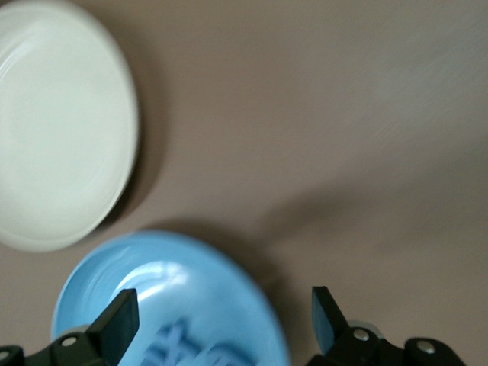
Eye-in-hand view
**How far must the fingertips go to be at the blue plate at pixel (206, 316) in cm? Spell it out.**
eight centimetres

